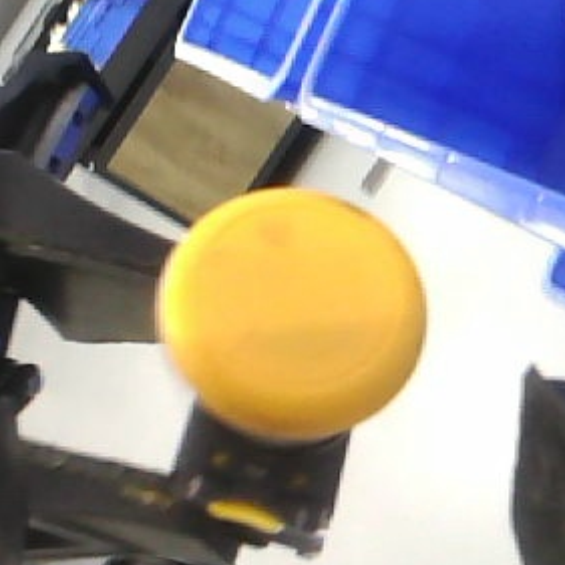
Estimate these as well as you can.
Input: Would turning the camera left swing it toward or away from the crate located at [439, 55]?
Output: away from
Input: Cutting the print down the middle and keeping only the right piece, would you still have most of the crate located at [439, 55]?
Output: yes
